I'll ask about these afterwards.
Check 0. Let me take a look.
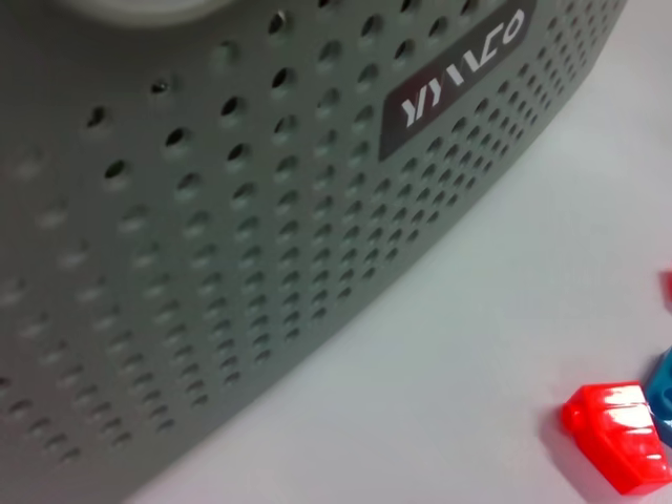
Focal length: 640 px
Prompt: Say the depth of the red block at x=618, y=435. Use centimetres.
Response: 19.6 cm

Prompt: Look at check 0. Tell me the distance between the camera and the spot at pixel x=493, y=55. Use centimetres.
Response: 15.9 cm

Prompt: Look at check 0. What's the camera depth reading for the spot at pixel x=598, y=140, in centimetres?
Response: 28.4 cm

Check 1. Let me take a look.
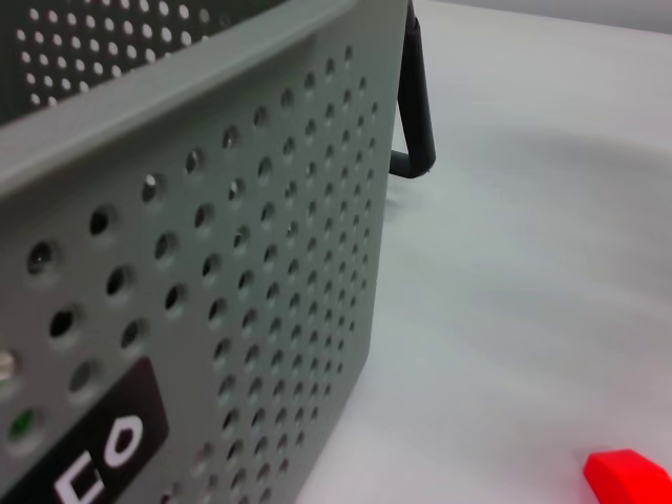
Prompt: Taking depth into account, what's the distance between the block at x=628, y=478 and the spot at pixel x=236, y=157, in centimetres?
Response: 16.9 cm

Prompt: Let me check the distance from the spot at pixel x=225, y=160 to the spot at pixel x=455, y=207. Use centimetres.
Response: 27.7 cm

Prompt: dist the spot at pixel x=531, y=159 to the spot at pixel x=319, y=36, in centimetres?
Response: 32.5 cm

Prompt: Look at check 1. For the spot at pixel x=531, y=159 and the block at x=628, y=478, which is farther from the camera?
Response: the spot at pixel x=531, y=159

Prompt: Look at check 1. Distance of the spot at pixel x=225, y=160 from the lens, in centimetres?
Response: 10.9 cm

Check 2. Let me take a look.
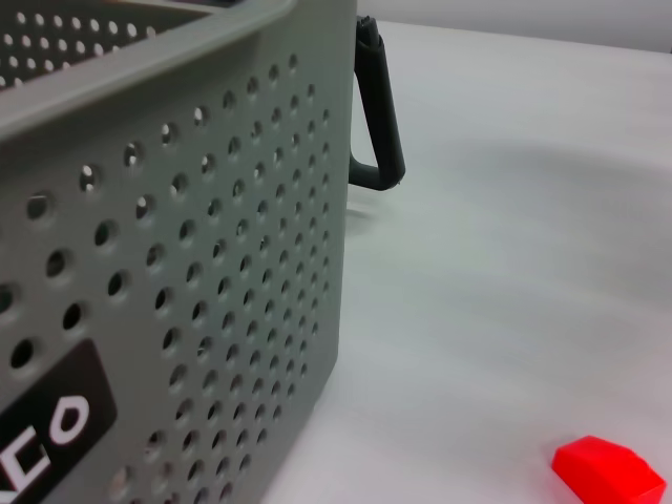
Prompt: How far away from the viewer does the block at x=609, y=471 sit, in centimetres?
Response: 20.8 cm

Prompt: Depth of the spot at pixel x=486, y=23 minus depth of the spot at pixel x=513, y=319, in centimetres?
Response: 47.3 cm

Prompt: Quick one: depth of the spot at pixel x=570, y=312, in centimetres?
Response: 30.4 cm

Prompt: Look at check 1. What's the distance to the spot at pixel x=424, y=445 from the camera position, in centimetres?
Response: 23.3 cm

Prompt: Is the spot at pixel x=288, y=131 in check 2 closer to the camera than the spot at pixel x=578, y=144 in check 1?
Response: yes

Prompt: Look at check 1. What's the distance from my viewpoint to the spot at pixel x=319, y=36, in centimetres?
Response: 13.0 cm

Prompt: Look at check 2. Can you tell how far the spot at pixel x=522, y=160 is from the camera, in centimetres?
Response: 45.0 cm

